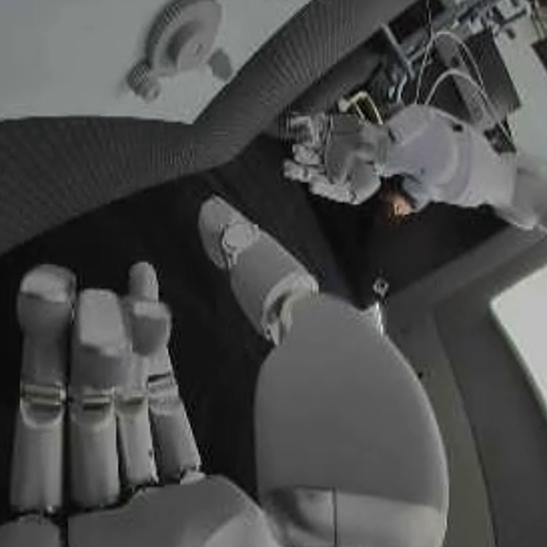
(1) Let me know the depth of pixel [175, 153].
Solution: about 15.5 inches
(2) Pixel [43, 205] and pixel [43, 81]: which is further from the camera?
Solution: pixel [43, 205]
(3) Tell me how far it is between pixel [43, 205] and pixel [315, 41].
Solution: about 17.2 inches
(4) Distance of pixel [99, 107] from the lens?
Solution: about 6.3 inches
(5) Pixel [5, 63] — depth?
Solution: about 2.8 inches
